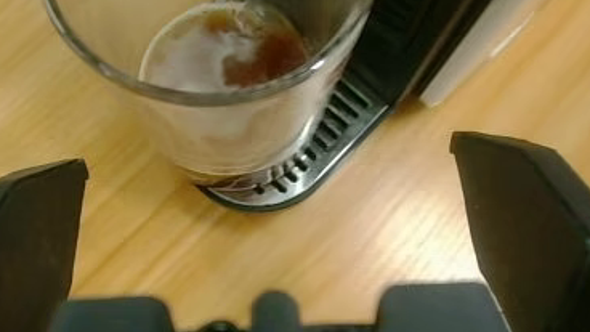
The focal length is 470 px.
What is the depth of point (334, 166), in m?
0.18
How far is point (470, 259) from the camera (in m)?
0.20
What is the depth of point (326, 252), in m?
0.19
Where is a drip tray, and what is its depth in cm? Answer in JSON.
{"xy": [353, 113], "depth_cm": 18.4}
